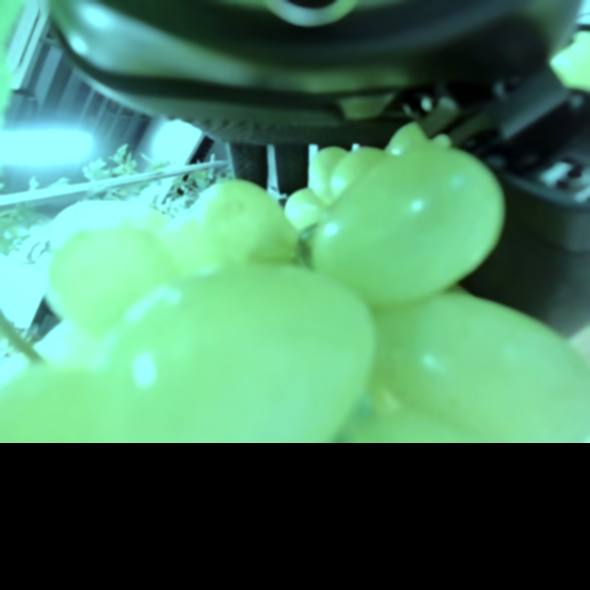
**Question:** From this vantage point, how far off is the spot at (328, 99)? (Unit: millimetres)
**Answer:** 52 mm

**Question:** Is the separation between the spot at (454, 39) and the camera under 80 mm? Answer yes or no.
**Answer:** yes

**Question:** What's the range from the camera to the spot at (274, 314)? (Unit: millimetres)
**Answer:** 44 mm

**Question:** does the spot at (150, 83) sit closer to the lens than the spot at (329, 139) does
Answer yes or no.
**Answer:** yes

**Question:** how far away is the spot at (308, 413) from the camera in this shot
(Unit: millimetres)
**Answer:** 43 mm

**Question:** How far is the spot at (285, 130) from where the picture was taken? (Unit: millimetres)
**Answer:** 68 mm

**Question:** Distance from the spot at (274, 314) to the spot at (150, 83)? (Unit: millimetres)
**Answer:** 45 mm

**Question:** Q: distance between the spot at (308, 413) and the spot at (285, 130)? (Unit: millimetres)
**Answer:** 59 mm

